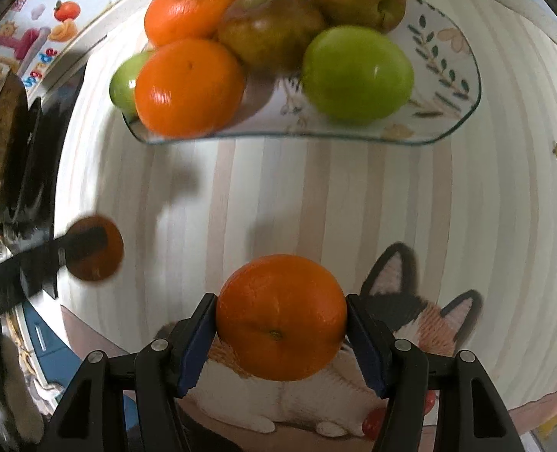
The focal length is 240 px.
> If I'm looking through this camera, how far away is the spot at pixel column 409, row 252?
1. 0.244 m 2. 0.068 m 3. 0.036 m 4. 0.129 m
4. 0.129 m
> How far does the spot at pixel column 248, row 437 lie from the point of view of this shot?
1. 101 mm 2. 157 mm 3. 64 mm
2. 157 mm
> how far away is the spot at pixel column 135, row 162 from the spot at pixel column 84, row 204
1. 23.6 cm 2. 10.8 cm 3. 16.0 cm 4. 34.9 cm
2. 10.8 cm
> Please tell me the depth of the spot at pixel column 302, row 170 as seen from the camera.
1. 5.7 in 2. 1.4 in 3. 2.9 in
1. 5.7 in
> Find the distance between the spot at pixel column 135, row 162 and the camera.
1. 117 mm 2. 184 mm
2. 184 mm
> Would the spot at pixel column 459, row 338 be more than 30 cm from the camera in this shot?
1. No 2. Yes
1. No
